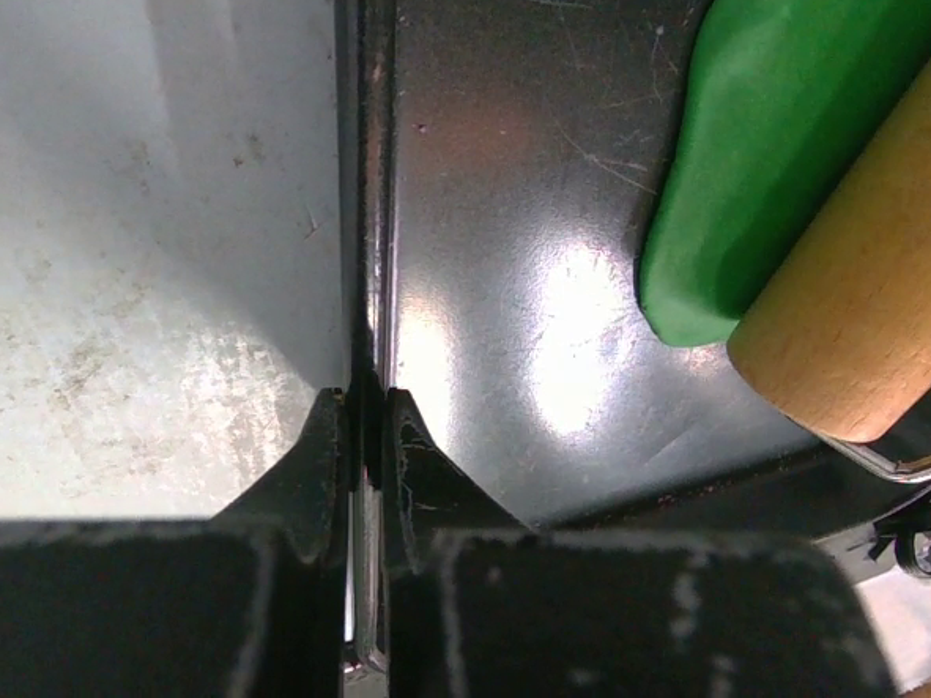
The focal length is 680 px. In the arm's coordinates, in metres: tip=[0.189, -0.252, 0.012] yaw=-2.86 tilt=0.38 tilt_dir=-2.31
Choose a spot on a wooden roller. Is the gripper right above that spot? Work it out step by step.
Wooden roller: pixel (916, 260)
Where the gripper would land: (361, 387)
Error right in the image ≈ 0.107 m
Error up in the image ≈ 0.032 m
Image right, in the arm's axes = (cos(yaw), sin(yaw)) = (cos(-2.86), sin(-2.86)) = (-0.961, -0.278)
Image up, in the arm's axes = (-sin(yaw), cos(yaw)) = (0.278, -0.961)
Move = error right * image right + error up * image up = 0.107 * (-0.961, -0.278) + 0.032 * (0.278, -0.961) = (-0.094, -0.060) m
Goal = tip + move = (0.189, -0.252) + (-0.094, -0.060) = (0.095, -0.312) m
Length of the move = sqrt((-0.094)^2 + (-0.060)^2) = 0.112 m
Lined up (within 0.02 m)? 0.112 >= 0.02, so no
